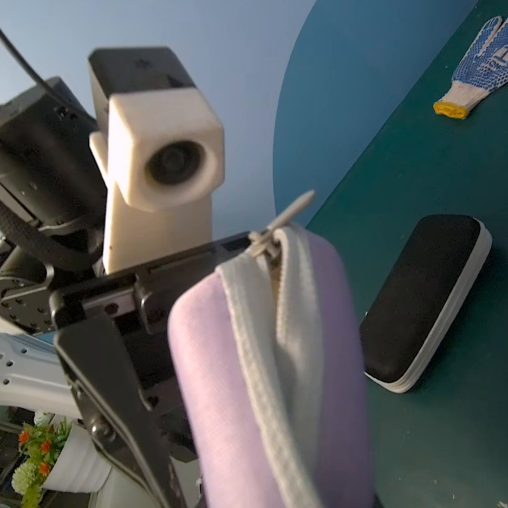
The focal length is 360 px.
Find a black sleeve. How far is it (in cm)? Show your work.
Pixel: (424, 303)
Edges: (374, 381), (466, 215)
Span in the image = √((466 - 374)² + (381 - 215)²) = 190 px
Actual span ≈ 17.6 cm
Depth = focal length · actual span / span in the image = 360 · 17.6 / 190 = 33.3 cm
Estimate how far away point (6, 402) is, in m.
0.40
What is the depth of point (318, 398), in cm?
6.8
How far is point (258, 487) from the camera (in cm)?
6.1
